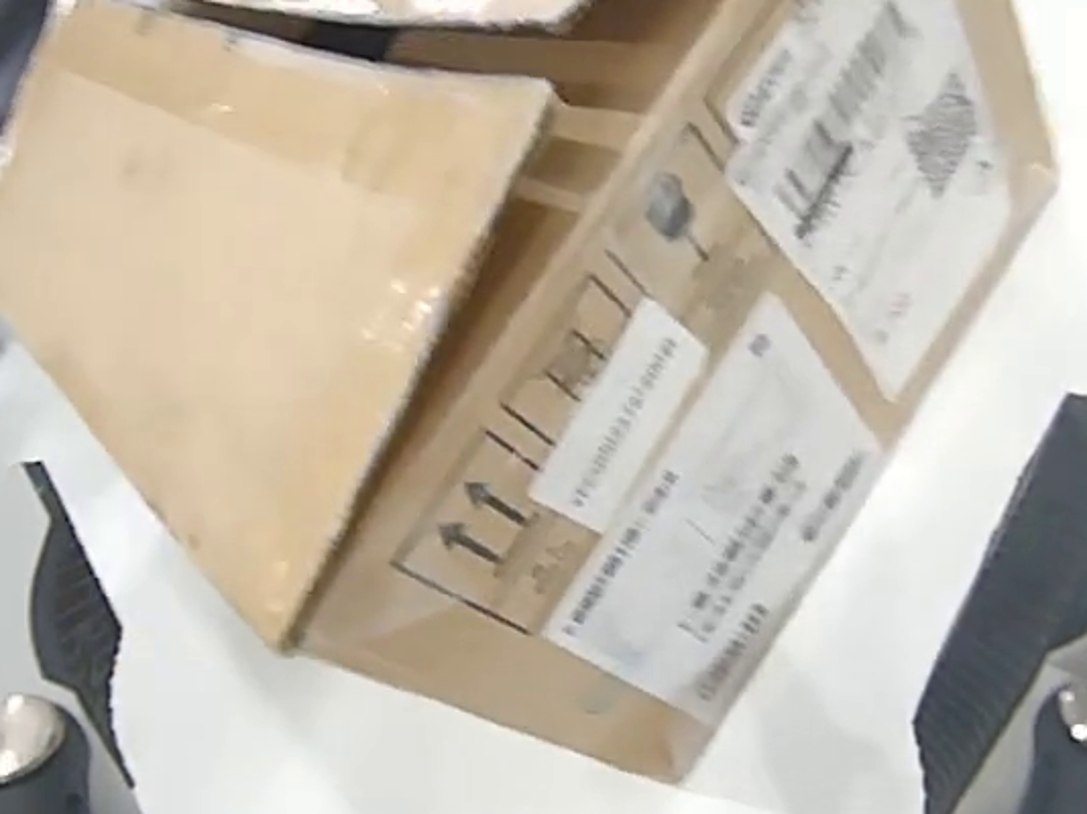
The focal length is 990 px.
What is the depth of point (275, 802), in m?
0.393
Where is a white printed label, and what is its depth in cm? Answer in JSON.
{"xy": [678, 601], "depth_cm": 27.1}
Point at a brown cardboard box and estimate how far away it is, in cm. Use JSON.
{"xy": [516, 346], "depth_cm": 20.4}
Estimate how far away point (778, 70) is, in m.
0.224
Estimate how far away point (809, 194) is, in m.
0.245
